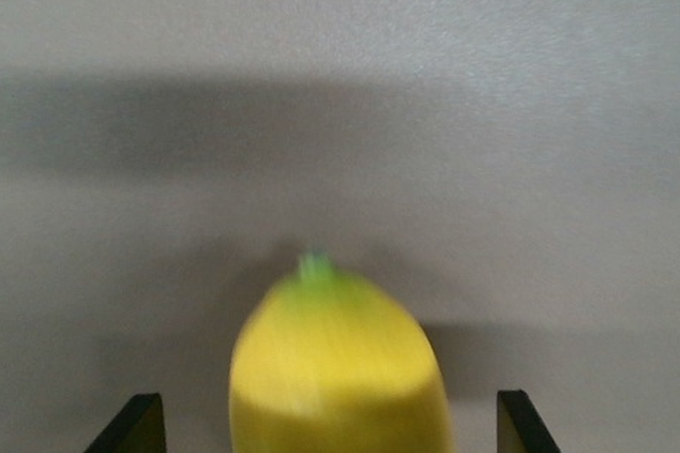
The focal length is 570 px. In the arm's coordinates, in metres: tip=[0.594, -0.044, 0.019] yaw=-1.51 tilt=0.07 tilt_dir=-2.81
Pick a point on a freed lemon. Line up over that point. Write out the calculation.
Freed lemon: at (341, 411)
Spot straight below the gripper: (331, 399)
Offset right in the picture ≈ 0.003 m
Offset up in the picture ≈ 0.015 m, after correcting for the viewing angle (in raw pixels, the point is below the landing spot)
Picture right, in the arm's axes = (cos(yaw), sin(yaw)) = (cos(-1.51), sin(-1.51)) = (0.061, -0.998)
Picture up, in the arm's axes = (-sin(yaw), cos(yaw)) = (0.998, 0.061)
Move = offset right × picture right + offset up × picture up = 0.003 × (0.061, -0.998) + 0.015 × (0.998, 0.061) = (0.015, -0.002) m
Goal = tip + move = (0.594, -0.044) + (0.015, -0.002) = (0.609, -0.046) m
Distance to move = √(0.015² + (-0.002)²) = 0.015 m
Lined up already (within 0.02 m)? 0.015 < 0.02, so yes
